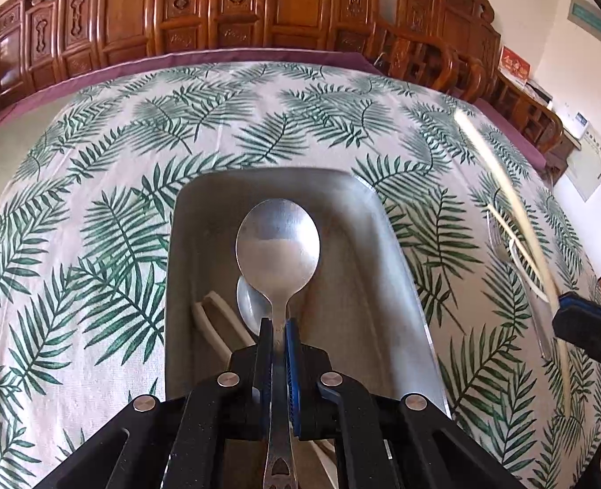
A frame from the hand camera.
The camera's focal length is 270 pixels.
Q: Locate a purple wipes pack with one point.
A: purple wipes pack not visible
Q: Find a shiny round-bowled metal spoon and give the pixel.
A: x=277, y=245
